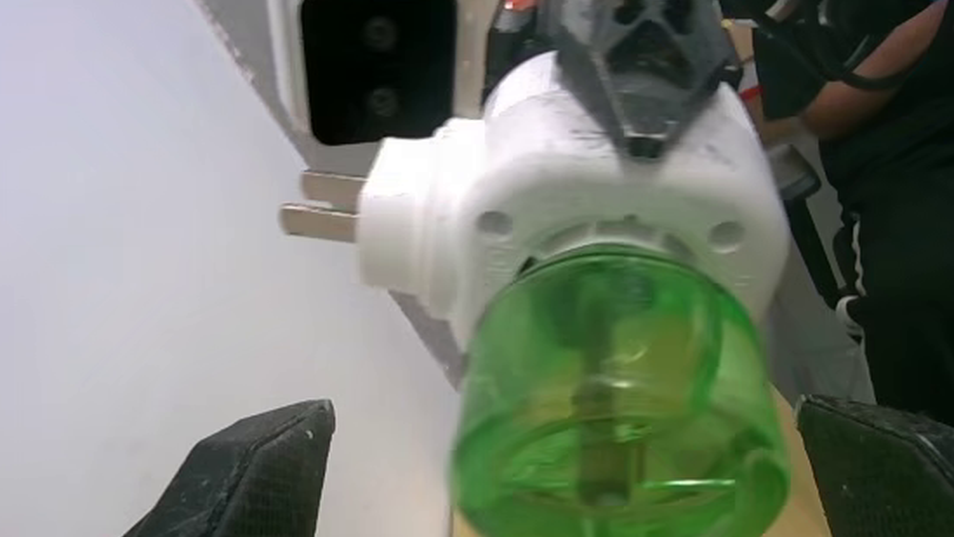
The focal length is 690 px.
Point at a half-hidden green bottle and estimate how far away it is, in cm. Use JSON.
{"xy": [638, 411], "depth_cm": 8.9}
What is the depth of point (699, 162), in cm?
10.0
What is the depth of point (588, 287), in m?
0.10
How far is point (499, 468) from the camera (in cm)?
9.7
